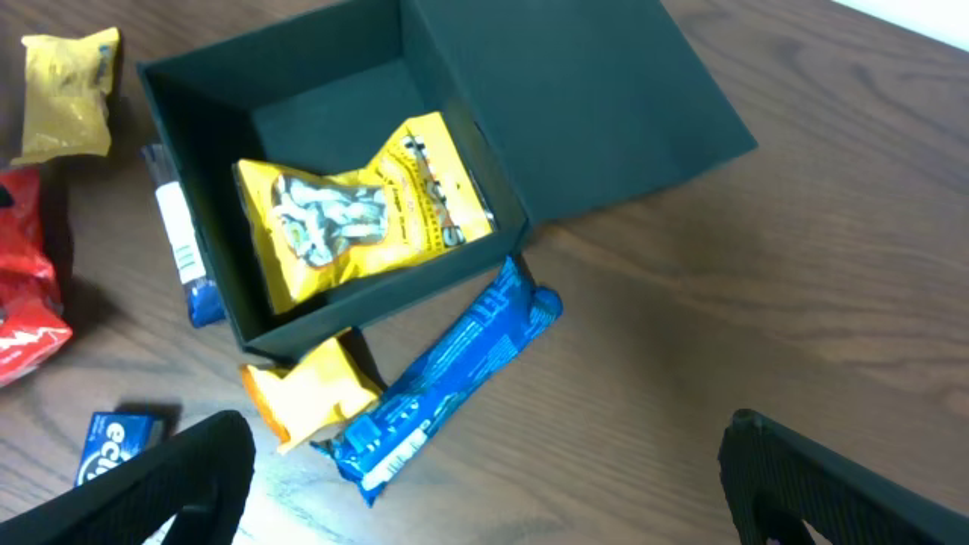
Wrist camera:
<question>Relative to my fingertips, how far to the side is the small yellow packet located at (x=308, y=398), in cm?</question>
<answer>left 10.8 centimeters</answer>
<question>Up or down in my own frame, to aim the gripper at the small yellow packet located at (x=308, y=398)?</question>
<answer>down</answer>
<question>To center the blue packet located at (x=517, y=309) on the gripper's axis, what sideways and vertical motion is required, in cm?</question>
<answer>right 2.2 centimeters, down 8.4 centimeters</answer>
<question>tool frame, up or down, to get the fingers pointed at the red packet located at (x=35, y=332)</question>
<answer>down</answer>
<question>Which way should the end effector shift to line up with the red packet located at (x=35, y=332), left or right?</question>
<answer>left</answer>
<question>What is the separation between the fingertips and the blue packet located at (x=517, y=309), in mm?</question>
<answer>225 millimeters</answer>
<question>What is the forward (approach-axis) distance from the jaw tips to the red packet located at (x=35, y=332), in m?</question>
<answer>0.177 meters</answer>
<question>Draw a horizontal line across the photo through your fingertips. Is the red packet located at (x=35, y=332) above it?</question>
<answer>yes</answer>
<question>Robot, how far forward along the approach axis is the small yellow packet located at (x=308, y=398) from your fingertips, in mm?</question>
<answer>171 millimeters</answer>
